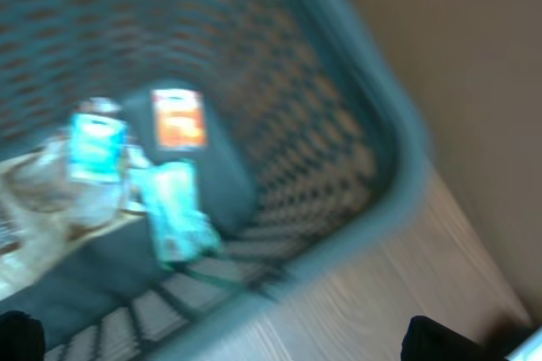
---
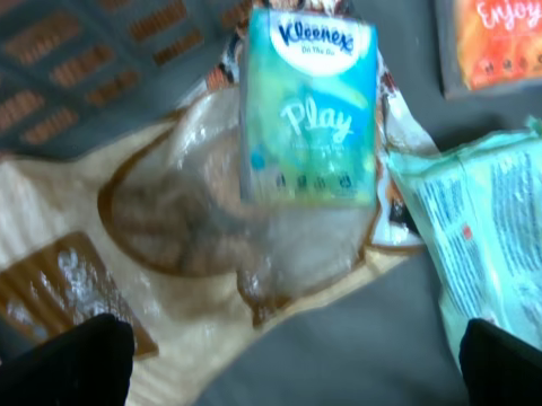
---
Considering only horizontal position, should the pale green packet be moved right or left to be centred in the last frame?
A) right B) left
B
